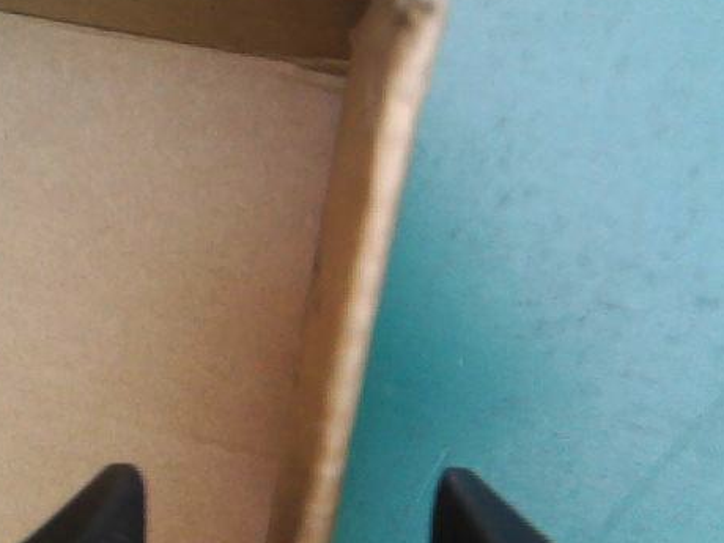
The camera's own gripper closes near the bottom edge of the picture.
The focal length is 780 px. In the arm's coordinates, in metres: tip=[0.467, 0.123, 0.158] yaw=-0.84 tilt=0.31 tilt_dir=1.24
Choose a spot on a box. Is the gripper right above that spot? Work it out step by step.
Box: at (76, 247)
Going straight down, the gripper lands at: (325, 422)
Error right in the image ≈ -0.062 m
Error up in the image ≈ 0.041 m
Image right, in the arm's axes = (cos(yaw), sin(yaw)) = (cos(-0.84), sin(-0.84)) = (0.667, -0.745)
Image up, in the arm's axes = (-sin(yaw), cos(yaw)) = (0.745, 0.667)
Move = error right × image right + error up × image up = -0.062 × (0.667, -0.745) + 0.041 × (0.745, 0.667) = (-0.011, 0.074) m
Goal = tip + move = (0.467, 0.123) + (-0.011, 0.074) = (0.456, 0.197) m
Length of the move = √((-0.011)² + 0.074²) = 0.075 m
Lined up (within 0.02 m)? 0.075 ≥ 0.02, so no
